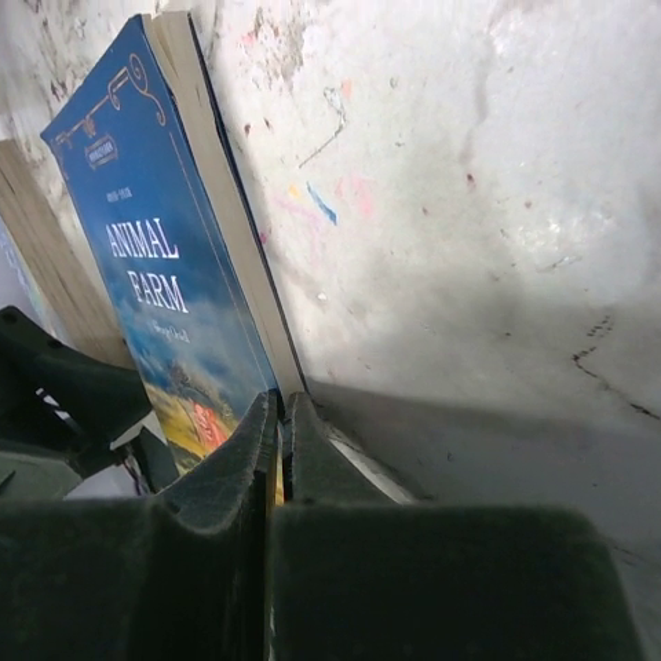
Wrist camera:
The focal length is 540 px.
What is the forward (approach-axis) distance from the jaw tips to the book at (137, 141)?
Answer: 2.2 inches
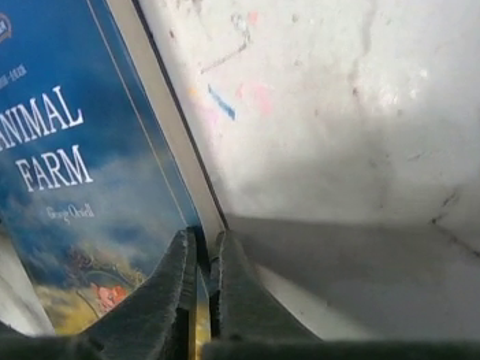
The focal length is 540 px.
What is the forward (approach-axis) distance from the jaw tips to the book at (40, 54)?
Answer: 1.9 inches
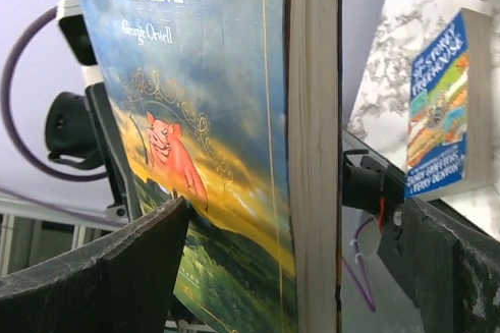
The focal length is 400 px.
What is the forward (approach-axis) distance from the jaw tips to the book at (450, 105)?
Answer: 9.6 inches
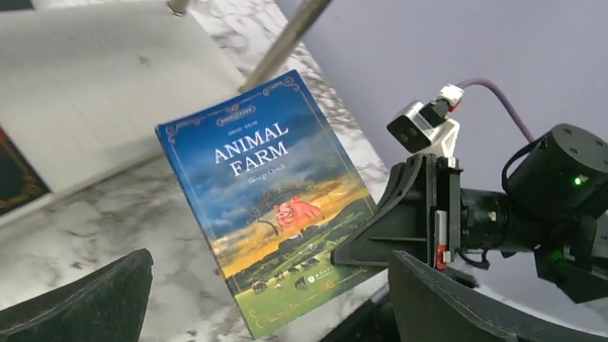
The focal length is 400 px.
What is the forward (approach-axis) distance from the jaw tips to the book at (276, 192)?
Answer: 5.9 inches
